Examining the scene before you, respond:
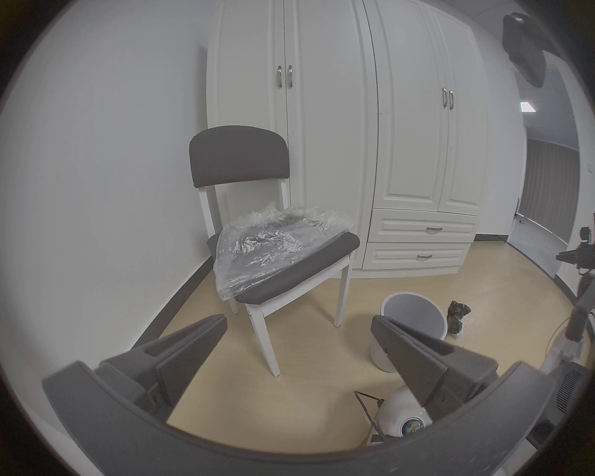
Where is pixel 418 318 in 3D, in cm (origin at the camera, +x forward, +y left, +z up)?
(47.1, -45.0, -29.6)

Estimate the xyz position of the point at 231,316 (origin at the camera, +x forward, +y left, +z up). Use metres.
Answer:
(0.707, 0.322, -0.380)

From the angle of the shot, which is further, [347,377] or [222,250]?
[347,377]

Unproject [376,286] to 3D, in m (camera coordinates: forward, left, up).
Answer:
(0.864, -0.466, -0.280)

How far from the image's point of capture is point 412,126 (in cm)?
53.9

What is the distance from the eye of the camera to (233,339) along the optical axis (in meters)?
0.593

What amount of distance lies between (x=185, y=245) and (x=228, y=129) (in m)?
0.681

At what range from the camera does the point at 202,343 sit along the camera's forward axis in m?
0.065

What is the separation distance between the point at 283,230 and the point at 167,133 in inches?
32.16

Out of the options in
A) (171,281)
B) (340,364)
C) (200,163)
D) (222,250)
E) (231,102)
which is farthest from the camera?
(171,281)

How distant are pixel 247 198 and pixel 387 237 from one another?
755 millimetres

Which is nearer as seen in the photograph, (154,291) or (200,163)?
(200,163)

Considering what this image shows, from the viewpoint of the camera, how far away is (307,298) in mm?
819

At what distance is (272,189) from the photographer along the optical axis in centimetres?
73.9

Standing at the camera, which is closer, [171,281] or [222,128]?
[222,128]

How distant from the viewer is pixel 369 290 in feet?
2.757

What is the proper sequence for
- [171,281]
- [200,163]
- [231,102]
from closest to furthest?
[200,163] < [231,102] < [171,281]

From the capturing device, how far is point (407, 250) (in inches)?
31.95

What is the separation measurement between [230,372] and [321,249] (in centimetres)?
56.8

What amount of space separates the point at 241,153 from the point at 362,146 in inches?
19.98

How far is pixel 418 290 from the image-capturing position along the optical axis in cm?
78.9

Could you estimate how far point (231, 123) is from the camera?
61.9 centimetres

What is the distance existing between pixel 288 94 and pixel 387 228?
2.604 ft
